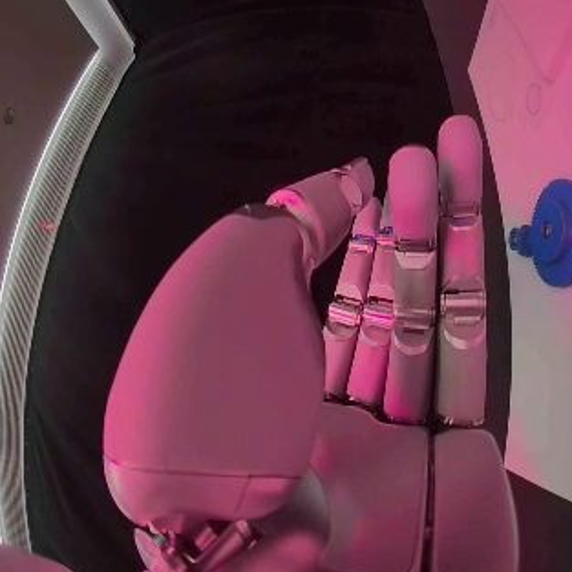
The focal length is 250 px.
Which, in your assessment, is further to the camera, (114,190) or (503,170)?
(114,190)

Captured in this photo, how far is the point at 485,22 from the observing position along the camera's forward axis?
16.8cm

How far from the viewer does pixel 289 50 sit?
3.027ft

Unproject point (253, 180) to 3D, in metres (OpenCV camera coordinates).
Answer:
(-0.115, -0.292, 0.821)

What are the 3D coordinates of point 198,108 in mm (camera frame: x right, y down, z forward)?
(-410, -641, 978)

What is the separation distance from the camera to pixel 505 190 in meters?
0.185

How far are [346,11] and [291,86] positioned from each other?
0.516 m

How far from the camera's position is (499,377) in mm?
193

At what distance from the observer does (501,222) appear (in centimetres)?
19.9

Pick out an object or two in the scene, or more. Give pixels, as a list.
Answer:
- gear (561, 233)

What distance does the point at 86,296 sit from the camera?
947mm

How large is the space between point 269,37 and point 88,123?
4.098 ft

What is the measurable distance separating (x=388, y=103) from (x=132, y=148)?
47.55 inches

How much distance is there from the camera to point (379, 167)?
72.0 cm

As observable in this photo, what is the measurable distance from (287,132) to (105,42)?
163.5 cm

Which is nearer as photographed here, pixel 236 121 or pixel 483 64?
pixel 483 64

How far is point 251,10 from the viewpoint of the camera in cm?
107.6
